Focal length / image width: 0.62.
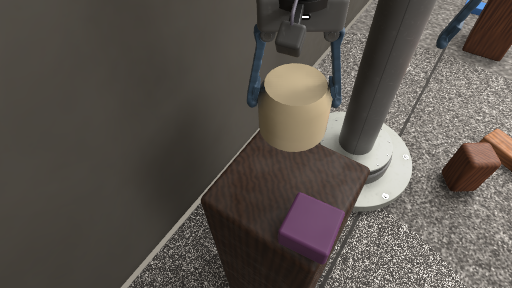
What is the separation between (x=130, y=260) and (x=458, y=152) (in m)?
1.36

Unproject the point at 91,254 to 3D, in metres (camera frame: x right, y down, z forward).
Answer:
(-0.498, 0.334, 0.971)

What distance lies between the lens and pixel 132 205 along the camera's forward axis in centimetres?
103.7

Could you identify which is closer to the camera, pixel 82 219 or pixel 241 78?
pixel 82 219

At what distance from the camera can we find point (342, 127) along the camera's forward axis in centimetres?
135.1

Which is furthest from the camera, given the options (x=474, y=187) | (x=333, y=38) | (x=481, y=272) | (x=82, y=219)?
(x=474, y=187)

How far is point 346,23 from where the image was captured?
7.080ft

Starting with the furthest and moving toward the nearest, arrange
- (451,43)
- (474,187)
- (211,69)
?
(451,43), (474,187), (211,69)

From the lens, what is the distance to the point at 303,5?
329 mm

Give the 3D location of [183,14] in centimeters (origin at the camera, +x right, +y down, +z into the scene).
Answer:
(-19.4, -34.6, 85.7)

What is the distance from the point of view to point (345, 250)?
1.26m

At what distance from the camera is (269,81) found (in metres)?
0.46

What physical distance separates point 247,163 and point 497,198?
4.222ft

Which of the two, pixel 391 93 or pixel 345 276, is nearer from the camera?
pixel 391 93

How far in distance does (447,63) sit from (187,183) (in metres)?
1.70

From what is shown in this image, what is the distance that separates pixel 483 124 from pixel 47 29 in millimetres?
1872

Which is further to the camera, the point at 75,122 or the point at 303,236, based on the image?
the point at 75,122

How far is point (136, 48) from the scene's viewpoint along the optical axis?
77.6cm

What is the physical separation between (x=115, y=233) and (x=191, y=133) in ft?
1.34

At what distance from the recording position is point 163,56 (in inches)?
33.97

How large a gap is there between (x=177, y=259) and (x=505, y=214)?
136.1cm

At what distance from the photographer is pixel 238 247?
2.309ft

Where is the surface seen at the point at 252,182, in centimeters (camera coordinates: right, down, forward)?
(-0.7, 7.8, 65.3)
